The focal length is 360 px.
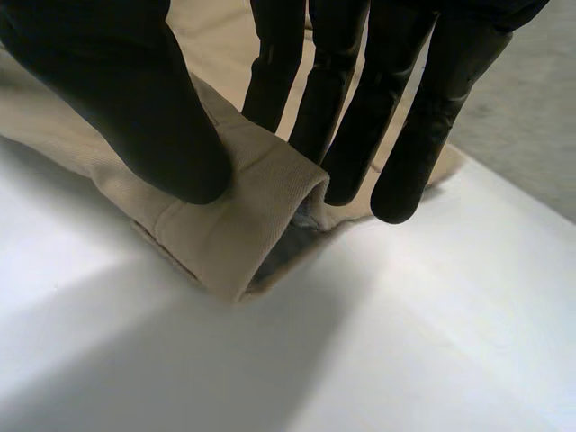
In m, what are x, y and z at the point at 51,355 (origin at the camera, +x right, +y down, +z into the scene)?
(-0.070, 0.043, 0.106)

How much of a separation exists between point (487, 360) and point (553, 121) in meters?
0.54

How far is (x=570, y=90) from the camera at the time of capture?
544mm

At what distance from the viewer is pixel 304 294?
0.17 m

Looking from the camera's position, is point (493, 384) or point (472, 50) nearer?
point (472, 50)

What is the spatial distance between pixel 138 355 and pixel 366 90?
118 mm

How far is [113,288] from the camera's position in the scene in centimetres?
13.1

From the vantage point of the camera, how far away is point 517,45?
56.5 cm

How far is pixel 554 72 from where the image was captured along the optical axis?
54.9 centimetres

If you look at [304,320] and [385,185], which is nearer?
[385,185]

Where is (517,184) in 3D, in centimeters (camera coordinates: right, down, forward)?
(40.7, -4.9, 61.4)

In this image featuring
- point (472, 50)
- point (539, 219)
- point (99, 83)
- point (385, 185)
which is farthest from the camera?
point (539, 219)

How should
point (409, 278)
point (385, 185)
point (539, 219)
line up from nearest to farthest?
point (385, 185)
point (409, 278)
point (539, 219)

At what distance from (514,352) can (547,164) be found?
51.0cm

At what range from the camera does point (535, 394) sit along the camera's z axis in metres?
0.19

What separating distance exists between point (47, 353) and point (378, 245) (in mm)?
185

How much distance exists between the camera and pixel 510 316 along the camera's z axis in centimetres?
23.6

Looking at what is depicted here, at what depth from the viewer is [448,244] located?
0.927 ft

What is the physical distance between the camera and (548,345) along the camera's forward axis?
0.23 m

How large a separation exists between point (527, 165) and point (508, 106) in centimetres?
10.5

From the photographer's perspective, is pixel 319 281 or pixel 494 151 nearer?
pixel 319 281

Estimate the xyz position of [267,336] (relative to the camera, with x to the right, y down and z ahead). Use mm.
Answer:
(-7, 49, 142)

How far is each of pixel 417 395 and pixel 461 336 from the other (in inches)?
2.45
